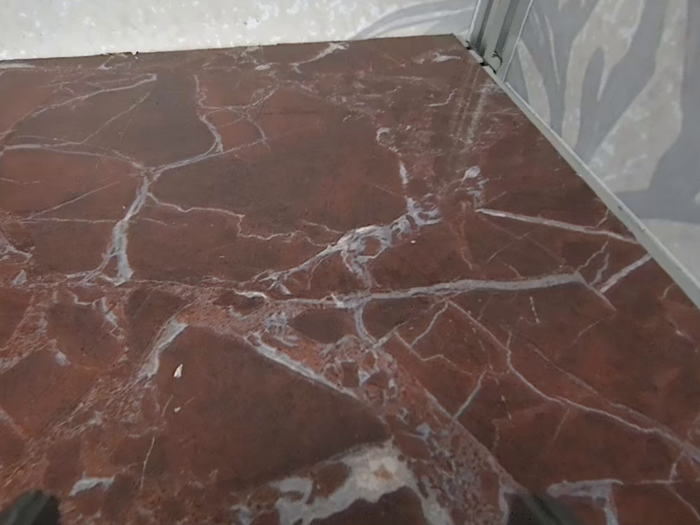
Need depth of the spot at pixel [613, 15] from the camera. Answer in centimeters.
That's 36.6 centimeters.
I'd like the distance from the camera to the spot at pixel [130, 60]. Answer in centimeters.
The depth is 34.7 centimeters.
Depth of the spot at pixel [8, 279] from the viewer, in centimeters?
20.8 centimeters.
